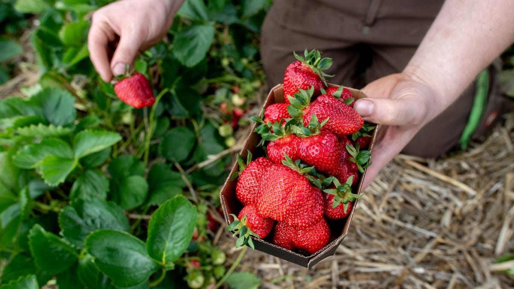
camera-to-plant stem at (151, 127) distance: 63 centimeters
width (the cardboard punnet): 12 centimeters
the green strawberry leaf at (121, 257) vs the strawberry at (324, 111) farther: The green strawberry leaf
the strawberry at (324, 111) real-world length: 6 centimeters
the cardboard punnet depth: 43 centimeters
